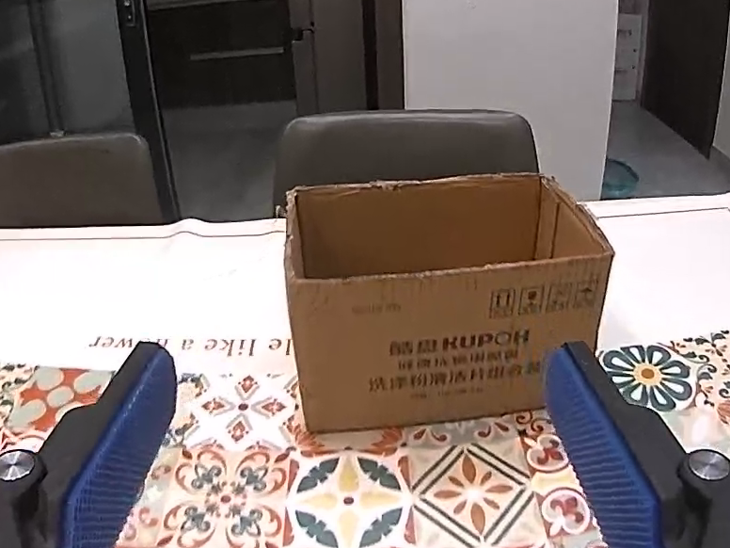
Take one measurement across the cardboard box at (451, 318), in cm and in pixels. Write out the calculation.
Physical size ≈ 20.7 cm
Opposite edges: (443, 180), (458, 418)
Size in the image = √((458 − 443)² + (418 − 180)²) = 238 px
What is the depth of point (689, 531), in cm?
6.5
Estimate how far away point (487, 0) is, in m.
1.416
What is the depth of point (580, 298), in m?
0.396
